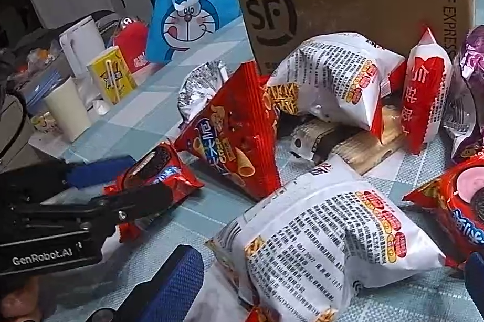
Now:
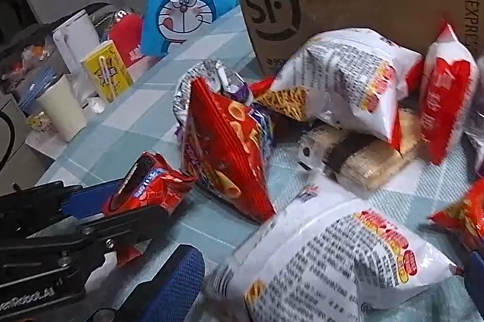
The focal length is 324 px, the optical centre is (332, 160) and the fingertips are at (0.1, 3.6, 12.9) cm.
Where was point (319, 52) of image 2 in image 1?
[311, 52]
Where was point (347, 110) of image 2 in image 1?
[334, 104]
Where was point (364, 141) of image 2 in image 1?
[350, 132]
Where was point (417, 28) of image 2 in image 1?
[401, 33]
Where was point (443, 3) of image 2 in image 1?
[424, 10]
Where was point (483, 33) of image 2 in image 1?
[460, 37]
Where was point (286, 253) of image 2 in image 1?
[287, 217]
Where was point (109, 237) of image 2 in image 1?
[120, 209]
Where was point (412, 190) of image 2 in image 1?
[393, 176]
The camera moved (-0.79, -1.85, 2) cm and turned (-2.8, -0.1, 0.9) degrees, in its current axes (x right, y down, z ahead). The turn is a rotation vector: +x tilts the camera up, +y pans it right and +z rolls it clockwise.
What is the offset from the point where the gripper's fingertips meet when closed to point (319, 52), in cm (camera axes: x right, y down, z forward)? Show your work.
In image 1: (311, 52)
Lens distortion: small
Without the rotation = (311, 52) rotated by (2.8, 0.1, -0.9) degrees = (309, 34)
Shift in y = 34 - 52 = -18 px
Pixels from centre = 34 - 160 = -126 px
Depth = (focal length × move down - pixels from centre × move ahead) / shift = (324 × (-1.85) - (-126) × 2) / (-18) = (-599.4 - (-252)) / (-18) = -347.4 / (-18) = 19.3 cm
Right of the camera ≈ -0.8 cm
Down from the camera ≈ -6.7 cm
From the fingertips = (right, down, depth) - fingertips = (-0.8, -6.7, 19.3) - (0.1, 3.6, 12.9) = (-0.9, -10.3, 6.4) cm
Between the fingers? no
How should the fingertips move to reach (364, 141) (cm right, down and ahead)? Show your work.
In image 1: (350, 132)
Lens distortion: small
Without the rotation = (350, 132) rotated by (2.8, 0.1, -0.9) degrees = (350, 116)
Shift in y = 116 - 141 = -25 px
Pixels from centre = 116 - 160 = -44 px
Depth = (focal length × move down - pixels from centre × move ahead) / shift = (324 × (-1.85) - (-44) × 2) / (-25) = (-599.4 - (-88)) / (-25) = -511.4 / (-25) = 20.5 cm
Right of the camera = (x - centre x) × depth / focal length = (364 - 332) × 20.5 / 324 = 2.0 cm
Down from the camera = (y - centre y) × depth / focal length = (141 - 160) × 20.5 / 324 = -1.2 cm
From the fingertips = (right, down, depth) - fingertips = (2.0, -1.2, 20.5) - (0.1, 3.6, 12.9) = (1.9, -4.8, 7.6) cm
Between the fingers? no
